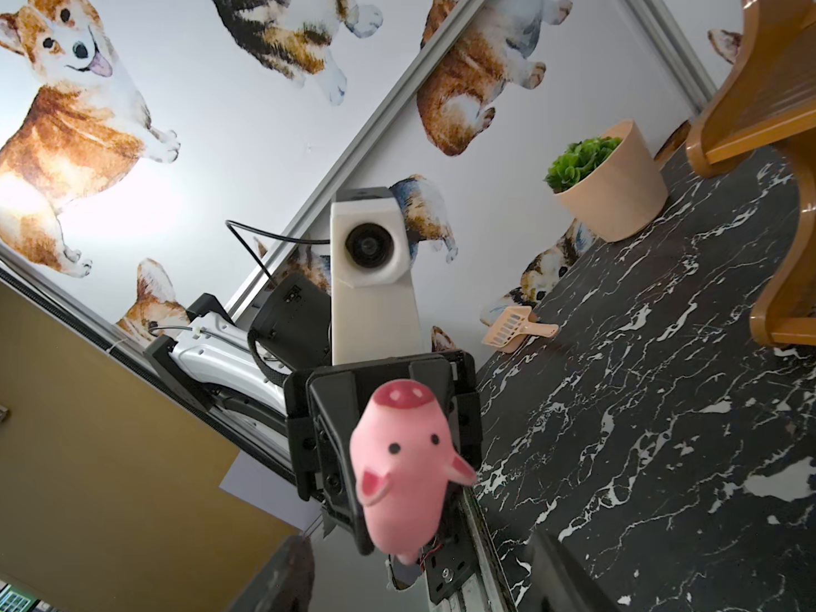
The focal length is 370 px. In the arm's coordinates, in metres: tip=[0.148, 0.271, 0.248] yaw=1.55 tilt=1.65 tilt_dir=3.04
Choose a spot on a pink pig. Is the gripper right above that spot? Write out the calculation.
Pink pig: pixel (401, 525)
Where the gripper would land: (423, 552)
Gap right in the image ≈ 0.003 m
Gap up in the image ≈ -0.001 m
Image right, in the arm's axes = (cos(yaw), sin(yaw)) = (cos(1.55), sin(1.55)) = (0.021, 1.000)
Image up, in the arm's axes = (-sin(yaw), cos(yaw)) = (-1.000, 0.021)
Move = gap right × image right + gap up × image up = 0.003 × (0.021, 1.000) + (-0.001) × (-1.000, 0.021) = (0.001, 0.003) m
Goal = tip + move = (0.148, 0.271) + (0.001, 0.003) = (0.149, 0.274) m
Distance to move = √(0.001² + 0.003²) = 0.003 m
Lined up (within 0.02 m)? 0.003 < 0.02, so yes
